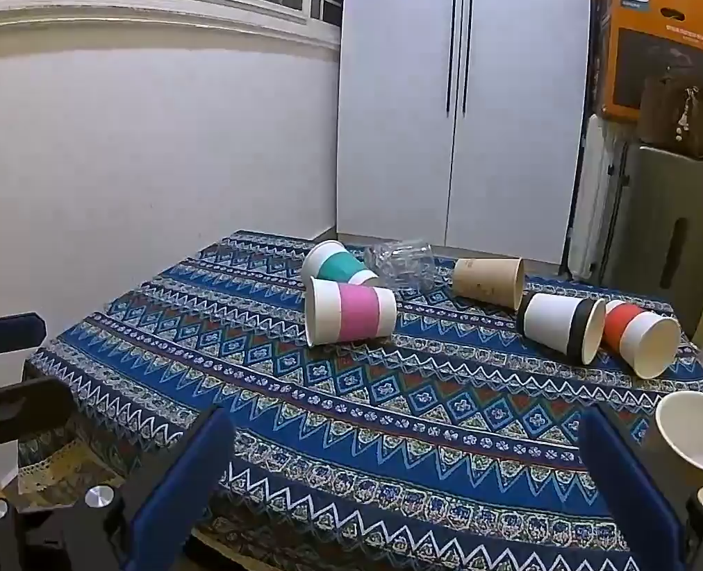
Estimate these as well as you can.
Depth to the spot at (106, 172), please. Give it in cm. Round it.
roughly 81 centimeters
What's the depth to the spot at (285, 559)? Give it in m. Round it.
roughly 0.31 meters
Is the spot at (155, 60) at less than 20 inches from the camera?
no
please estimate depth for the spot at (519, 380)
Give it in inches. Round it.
roughly 16 inches
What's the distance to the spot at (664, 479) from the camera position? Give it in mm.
roughly 64 millimeters
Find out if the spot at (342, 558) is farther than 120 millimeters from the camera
yes
